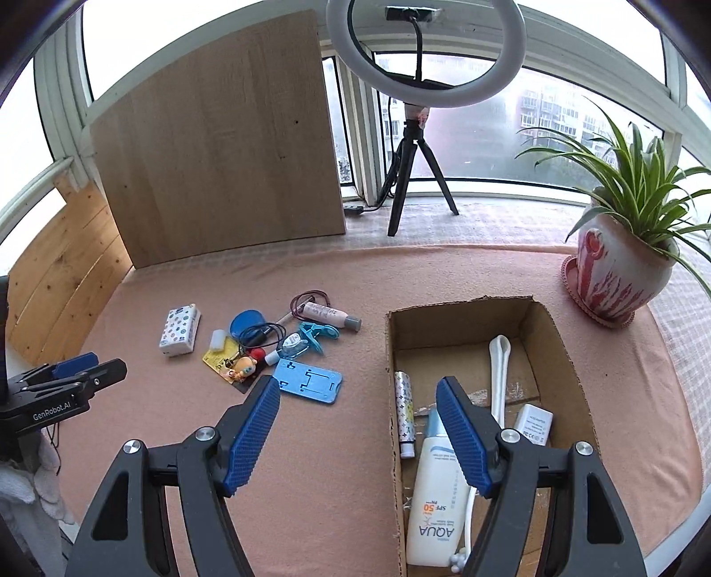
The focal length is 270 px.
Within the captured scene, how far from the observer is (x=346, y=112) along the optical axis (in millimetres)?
392

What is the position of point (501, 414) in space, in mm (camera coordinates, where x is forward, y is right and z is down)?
(213, 133, 98)

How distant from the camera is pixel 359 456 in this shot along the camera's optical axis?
0.230 m

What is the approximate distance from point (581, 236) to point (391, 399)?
317mm

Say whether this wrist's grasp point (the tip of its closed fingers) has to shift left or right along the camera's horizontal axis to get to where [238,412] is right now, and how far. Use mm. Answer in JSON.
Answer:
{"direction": "left", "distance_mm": 42}

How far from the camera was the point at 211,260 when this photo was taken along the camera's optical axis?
473 millimetres

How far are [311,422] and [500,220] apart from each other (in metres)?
0.465

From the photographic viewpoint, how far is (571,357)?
253mm

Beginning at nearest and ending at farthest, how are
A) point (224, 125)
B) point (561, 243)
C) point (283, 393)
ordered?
point (283, 393)
point (224, 125)
point (561, 243)

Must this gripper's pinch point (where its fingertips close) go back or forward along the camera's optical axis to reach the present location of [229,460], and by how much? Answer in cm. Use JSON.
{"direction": "back", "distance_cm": 6.5}

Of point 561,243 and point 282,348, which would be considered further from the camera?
point 561,243

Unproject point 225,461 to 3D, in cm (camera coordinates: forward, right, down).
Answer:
(6.4, -3.8, 4.5)

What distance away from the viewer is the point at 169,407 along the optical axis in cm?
27.7

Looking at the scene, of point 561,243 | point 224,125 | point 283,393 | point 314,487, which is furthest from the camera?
point 561,243

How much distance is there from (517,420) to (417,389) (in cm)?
10.6

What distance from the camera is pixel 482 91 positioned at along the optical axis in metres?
0.242

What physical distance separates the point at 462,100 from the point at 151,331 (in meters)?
0.591

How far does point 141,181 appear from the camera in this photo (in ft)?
1.259

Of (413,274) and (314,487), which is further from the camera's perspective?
(413,274)

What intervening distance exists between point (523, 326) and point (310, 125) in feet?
1.314

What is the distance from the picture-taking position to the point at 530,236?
16.16 inches

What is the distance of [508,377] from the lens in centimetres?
25.0

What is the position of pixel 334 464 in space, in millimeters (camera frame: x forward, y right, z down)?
(227, -21, 146)

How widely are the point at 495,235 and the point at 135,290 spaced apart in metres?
0.734

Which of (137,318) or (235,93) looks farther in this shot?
(137,318)

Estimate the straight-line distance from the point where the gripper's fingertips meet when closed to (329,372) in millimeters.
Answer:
165

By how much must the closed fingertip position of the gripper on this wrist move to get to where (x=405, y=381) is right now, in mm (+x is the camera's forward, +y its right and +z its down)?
(115, 43, 32)
